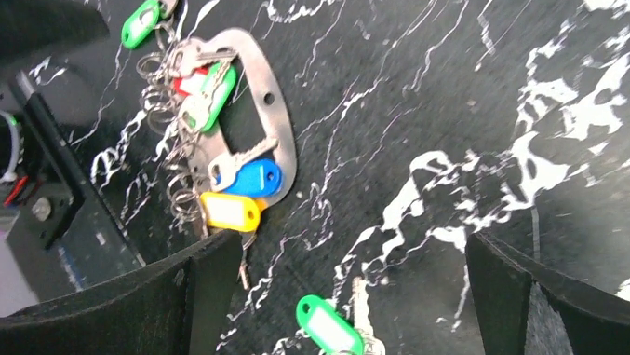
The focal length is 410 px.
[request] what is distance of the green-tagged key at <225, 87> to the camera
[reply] about 25.8 centimetres
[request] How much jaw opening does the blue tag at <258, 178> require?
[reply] about 2.2 centimetres
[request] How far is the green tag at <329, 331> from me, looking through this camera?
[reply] about 22.8 centimetres
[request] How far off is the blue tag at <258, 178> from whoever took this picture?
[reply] about 24.3 centimetres
